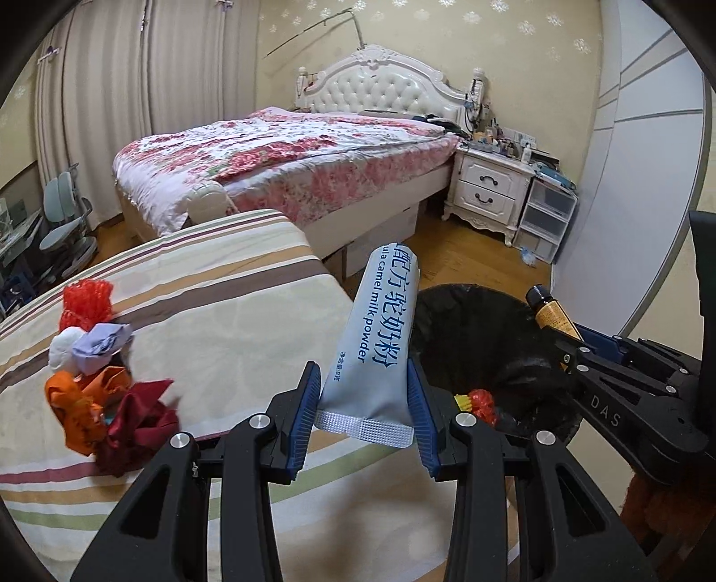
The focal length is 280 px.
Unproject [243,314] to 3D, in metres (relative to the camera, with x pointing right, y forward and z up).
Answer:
(-0.099, 0.216, -0.012)

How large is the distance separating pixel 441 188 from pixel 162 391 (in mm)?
1854

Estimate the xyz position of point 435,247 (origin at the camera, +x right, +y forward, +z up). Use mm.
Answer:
(429, 1550, 311)

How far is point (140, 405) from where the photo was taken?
4.61 inches

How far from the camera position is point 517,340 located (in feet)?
1.184

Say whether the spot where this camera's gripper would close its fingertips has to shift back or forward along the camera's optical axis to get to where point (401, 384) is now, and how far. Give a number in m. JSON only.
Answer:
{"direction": "back", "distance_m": 0.019}

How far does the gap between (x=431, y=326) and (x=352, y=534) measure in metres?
0.286

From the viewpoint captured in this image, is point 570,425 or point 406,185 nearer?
point 570,425

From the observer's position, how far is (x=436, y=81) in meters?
1.559

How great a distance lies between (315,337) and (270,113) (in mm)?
2442

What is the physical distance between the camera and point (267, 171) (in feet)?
2.032

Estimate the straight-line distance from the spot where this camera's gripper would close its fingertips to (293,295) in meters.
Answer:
0.130

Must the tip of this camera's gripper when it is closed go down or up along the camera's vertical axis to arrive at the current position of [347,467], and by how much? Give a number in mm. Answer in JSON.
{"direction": "down", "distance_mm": 59}

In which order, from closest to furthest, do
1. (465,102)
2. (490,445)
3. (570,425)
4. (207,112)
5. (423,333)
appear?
1. (490,445)
2. (570,425)
3. (423,333)
4. (465,102)
5. (207,112)

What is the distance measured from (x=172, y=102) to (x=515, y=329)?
10.106ft

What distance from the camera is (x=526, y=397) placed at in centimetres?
33.6

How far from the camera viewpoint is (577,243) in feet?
3.331

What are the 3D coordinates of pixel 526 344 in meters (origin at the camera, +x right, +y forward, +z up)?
(0.243, 0.352, -0.064)

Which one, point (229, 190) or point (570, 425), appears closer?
point (570, 425)

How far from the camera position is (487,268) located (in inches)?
56.21

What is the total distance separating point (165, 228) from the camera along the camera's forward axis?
48.6cm

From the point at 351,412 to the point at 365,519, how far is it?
0.228 ft

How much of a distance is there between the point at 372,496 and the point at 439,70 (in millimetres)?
2448

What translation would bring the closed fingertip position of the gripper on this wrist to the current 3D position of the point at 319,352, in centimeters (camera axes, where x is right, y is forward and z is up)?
(-3.0, 6.5, -0.2)

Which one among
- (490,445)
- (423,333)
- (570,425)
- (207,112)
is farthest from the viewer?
(207,112)

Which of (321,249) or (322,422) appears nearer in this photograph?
(322,422)

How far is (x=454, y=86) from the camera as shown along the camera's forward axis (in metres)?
1.551
